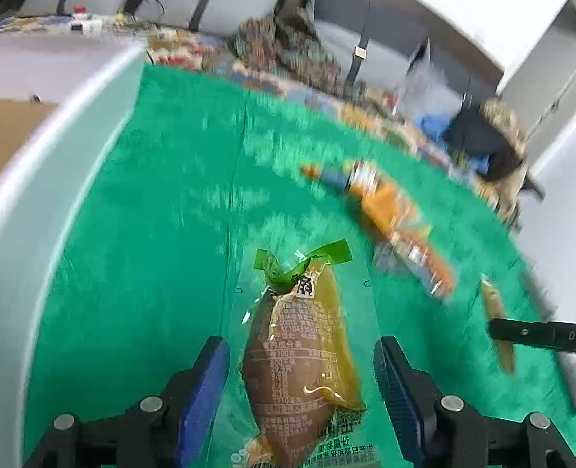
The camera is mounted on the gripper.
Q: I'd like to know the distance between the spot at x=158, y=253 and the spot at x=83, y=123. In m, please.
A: 0.123 m
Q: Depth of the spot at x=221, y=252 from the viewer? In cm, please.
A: 27.0 cm
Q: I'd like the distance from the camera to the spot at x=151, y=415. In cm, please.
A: 6.5 cm
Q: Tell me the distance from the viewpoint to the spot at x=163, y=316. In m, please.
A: 0.207 m
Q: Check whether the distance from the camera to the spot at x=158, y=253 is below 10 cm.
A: No
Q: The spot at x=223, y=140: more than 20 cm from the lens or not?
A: Yes
